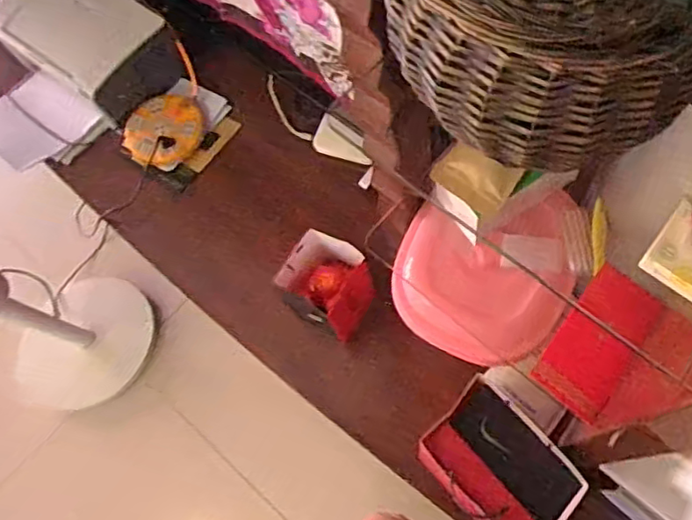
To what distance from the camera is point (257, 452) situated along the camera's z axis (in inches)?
66.70

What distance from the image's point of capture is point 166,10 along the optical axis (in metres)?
1.18

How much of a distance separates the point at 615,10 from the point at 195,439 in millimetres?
1493

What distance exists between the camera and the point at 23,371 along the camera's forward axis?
55.12 inches

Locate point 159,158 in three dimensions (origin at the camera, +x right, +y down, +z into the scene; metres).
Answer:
(-0.350, -0.204, 1.228)

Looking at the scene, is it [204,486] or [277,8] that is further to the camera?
[204,486]

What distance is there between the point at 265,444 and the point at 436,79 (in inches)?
56.14

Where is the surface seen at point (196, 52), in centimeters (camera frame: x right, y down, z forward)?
(-29.9, -42.8, 125.1)

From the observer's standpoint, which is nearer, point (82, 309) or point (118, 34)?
point (118, 34)

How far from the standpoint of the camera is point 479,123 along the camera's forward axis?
416 mm

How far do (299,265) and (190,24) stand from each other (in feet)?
1.86

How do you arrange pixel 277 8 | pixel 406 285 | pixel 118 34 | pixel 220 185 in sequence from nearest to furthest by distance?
pixel 406 285
pixel 277 8
pixel 118 34
pixel 220 185

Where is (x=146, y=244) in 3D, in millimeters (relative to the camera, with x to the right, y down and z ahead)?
(-376, -41, 1272)

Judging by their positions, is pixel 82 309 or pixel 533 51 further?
pixel 82 309

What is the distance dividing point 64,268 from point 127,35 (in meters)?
0.65

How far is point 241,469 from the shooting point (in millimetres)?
1691

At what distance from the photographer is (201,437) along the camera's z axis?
1638 millimetres

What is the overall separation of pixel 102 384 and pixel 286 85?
76.8 centimetres

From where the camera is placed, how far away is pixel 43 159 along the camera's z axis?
4.120 feet

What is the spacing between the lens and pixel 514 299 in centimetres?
85.1

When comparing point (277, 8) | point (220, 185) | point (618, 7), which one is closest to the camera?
point (618, 7)

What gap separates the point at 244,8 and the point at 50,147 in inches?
18.17

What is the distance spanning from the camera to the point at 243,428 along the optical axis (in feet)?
5.48
